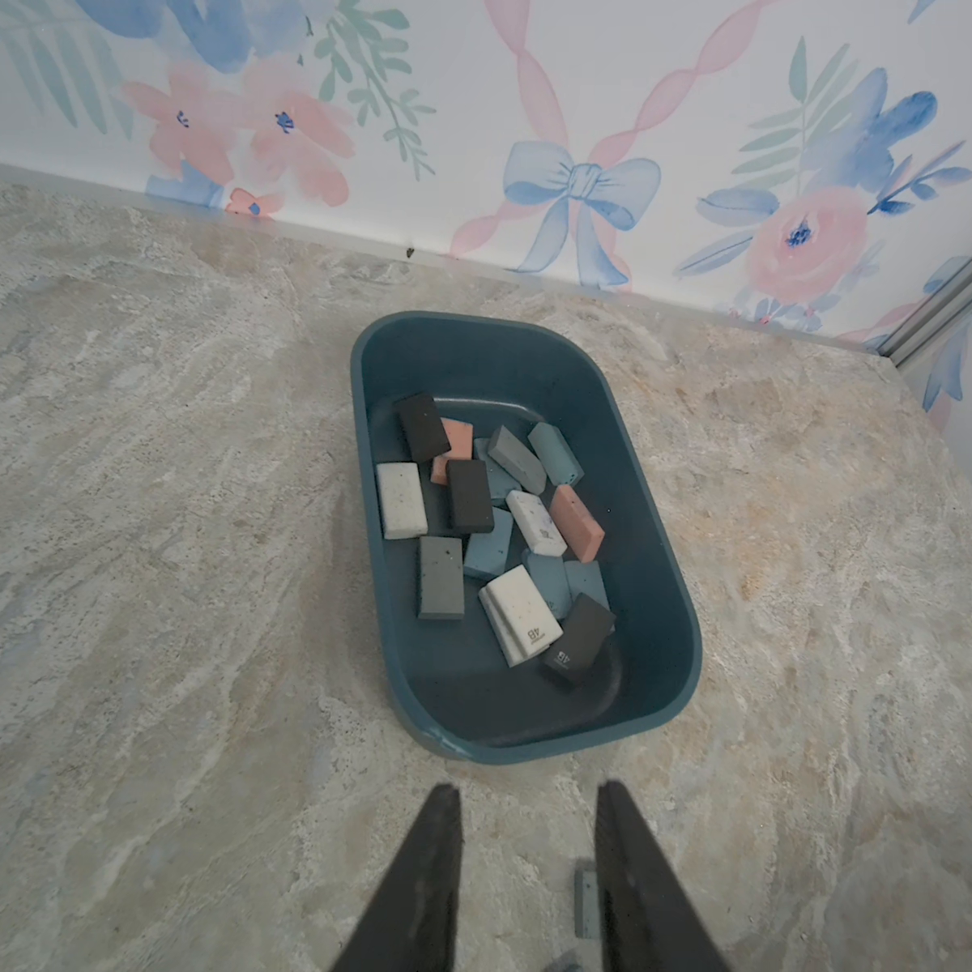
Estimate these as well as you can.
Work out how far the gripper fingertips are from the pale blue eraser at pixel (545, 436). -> About 29.9cm.
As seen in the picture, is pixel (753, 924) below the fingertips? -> Yes.
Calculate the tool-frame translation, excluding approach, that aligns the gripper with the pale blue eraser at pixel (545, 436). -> 1.0cm to the right, 5.1cm down.
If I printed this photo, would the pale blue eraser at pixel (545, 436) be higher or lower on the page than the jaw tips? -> Higher.
